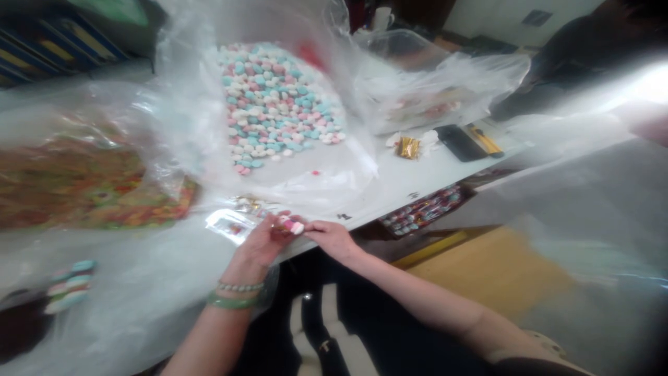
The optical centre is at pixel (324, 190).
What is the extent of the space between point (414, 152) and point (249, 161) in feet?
1.529

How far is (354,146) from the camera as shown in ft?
1.583

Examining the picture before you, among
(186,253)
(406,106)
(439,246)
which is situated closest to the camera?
(186,253)

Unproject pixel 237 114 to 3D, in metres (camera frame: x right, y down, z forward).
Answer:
(-0.234, -0.270, 0.447)

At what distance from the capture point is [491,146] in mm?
472

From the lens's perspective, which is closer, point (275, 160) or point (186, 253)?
point (186, 253)

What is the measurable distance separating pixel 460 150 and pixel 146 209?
838mm

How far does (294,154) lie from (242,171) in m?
0.155

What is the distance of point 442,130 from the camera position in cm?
49.6

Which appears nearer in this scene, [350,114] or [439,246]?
[350,114]

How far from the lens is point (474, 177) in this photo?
2.214ft

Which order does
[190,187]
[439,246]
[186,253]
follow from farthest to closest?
[439,246]
[190,187]
[186,253]

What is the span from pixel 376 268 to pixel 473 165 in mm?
463

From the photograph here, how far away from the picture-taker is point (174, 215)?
1.314ft

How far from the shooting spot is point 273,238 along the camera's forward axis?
1.116 ft

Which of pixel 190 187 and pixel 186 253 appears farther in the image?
pixel 190 187

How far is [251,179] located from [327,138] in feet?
0.883

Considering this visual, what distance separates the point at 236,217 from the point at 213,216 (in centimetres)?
5.6

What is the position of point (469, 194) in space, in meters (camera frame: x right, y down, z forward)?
(0.590, 0.024, 0.676)

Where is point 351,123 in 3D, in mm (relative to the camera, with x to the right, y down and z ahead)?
(80, -262, 490)

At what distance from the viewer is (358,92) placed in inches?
18.86

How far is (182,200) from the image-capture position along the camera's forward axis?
0.402m

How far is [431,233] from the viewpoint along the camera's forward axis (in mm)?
915
